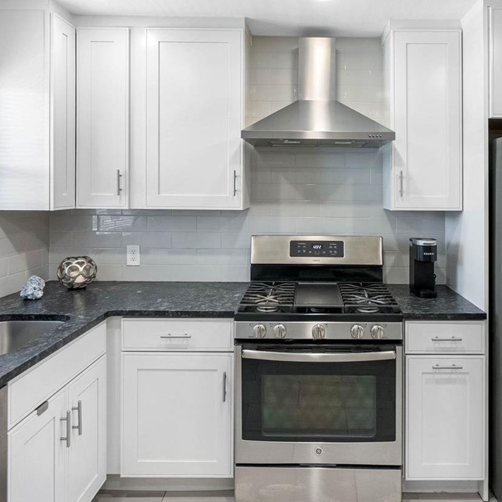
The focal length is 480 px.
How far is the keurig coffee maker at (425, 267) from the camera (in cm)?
258.6
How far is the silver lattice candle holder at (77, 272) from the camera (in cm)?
265.2
